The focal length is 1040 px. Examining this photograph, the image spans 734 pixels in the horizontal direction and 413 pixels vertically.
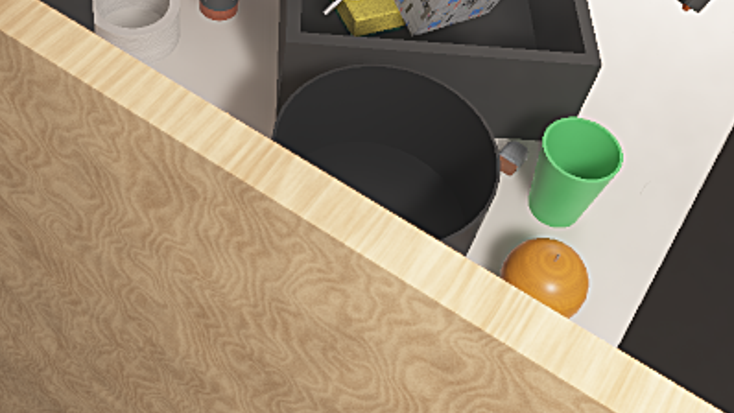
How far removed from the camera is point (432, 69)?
0.986m

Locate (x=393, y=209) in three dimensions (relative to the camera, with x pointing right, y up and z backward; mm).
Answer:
(25, -2, -1003)

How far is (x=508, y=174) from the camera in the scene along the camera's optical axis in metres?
1.047

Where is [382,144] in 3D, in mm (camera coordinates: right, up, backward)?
(16, 62, -1045)

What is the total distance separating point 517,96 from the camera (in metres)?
1.024

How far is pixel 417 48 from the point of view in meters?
0.967

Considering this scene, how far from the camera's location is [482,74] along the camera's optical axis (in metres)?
0.995

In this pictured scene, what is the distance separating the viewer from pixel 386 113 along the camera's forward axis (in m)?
1.007

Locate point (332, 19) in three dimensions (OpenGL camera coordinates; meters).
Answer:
(-0.037, 0.206, -1.135)

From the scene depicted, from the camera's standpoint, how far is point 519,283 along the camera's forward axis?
0.917m

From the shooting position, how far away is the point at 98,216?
43.5cm

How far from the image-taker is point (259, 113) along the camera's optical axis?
1.050 metres
